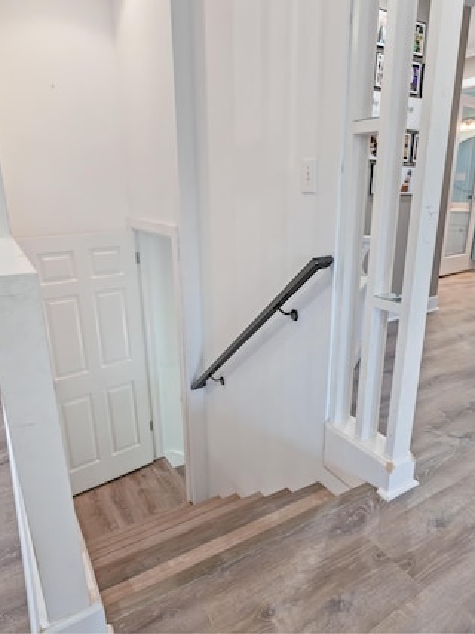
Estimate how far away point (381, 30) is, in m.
2.385
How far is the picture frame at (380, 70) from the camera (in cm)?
229.9
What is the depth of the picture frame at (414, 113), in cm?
239.5
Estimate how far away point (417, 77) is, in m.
2.513
